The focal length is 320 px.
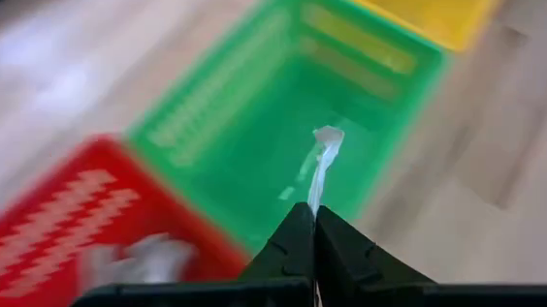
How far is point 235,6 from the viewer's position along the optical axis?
0.268m

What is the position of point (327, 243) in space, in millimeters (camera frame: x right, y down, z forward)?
(14, 23, 80)

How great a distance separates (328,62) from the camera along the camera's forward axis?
0.231 meters

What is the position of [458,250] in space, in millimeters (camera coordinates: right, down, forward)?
(115, 60, 188)

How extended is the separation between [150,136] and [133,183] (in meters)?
0.037

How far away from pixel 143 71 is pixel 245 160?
0.355 ft

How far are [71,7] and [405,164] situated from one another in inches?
11.52

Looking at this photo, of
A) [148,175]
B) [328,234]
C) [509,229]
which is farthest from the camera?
[509,229]

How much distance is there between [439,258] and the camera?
186 millimetres

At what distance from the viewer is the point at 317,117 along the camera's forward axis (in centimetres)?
22.4

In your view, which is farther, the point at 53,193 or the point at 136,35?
the point at 136,35

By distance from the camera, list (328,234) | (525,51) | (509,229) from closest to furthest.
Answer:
(328,234) < (509,229) < (525,51)

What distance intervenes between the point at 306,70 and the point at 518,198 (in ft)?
0.562

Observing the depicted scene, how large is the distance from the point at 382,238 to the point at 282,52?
14.7 cm

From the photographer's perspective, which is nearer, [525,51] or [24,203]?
[24,203]

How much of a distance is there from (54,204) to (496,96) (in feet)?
0.971

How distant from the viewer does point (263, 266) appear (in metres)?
0.064

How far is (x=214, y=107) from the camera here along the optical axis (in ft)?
0.651

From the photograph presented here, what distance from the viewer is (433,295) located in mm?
35

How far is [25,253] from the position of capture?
6.25 inches

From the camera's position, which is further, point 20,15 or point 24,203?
point 20,15

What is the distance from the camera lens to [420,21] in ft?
0.847

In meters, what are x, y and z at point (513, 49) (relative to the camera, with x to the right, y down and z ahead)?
(0.198, -0.086, 0.250)
